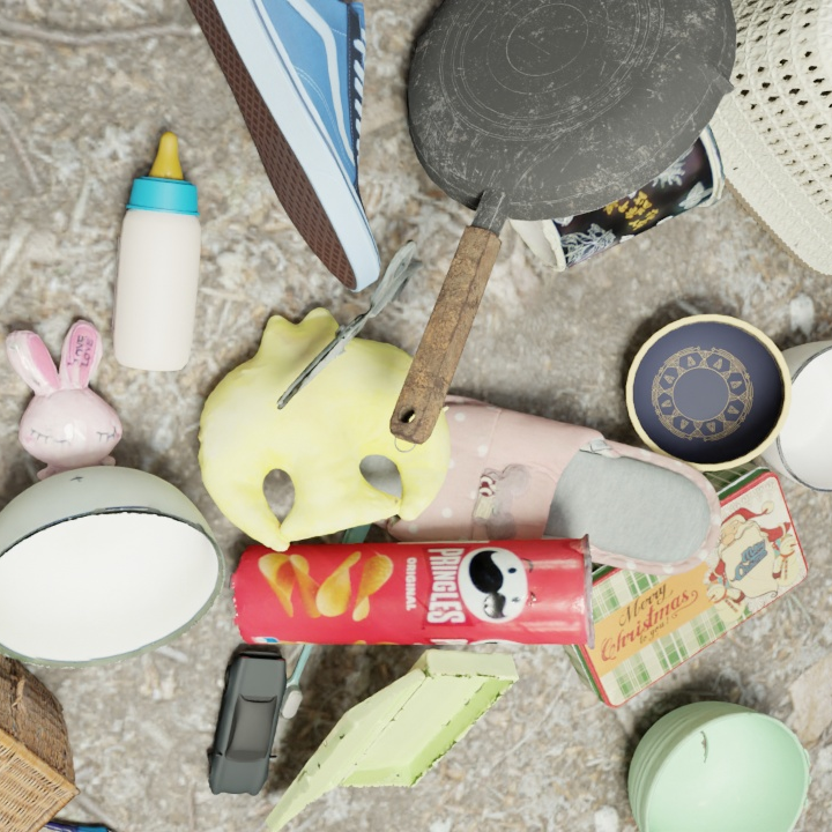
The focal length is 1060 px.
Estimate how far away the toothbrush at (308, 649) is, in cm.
77.1
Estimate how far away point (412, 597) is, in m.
0.664
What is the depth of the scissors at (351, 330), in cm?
68.6
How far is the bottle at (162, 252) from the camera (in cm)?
66.2
